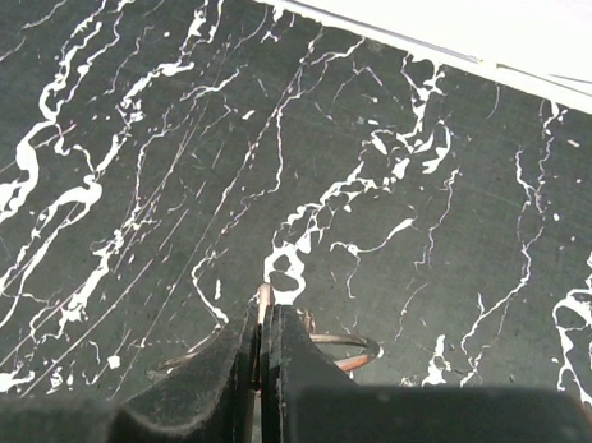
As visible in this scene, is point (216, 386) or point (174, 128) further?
point (174, 128)

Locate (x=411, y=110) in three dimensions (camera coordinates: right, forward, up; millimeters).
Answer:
(72, 321, 69)

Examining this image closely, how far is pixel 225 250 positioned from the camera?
0.917ft

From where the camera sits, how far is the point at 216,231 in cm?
28.4

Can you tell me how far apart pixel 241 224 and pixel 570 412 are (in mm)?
258

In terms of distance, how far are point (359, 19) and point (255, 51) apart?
0.076m

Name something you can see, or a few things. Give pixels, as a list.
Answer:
- keyring (345,347)

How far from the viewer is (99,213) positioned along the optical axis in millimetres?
288

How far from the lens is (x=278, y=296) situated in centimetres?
26.9

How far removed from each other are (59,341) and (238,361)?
0.197 meters

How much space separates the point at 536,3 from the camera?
32.1 centimetres

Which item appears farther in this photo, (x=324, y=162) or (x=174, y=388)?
(x=324, y=162)

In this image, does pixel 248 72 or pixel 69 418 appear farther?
pixel 248 72

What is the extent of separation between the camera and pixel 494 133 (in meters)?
0.315

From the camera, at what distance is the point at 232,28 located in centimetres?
34.7

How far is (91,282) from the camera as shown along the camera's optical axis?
27.1 cm

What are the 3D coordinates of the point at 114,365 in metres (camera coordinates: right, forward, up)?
(-0.093, 0.252, -0.074)

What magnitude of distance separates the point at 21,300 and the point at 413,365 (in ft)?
0.693
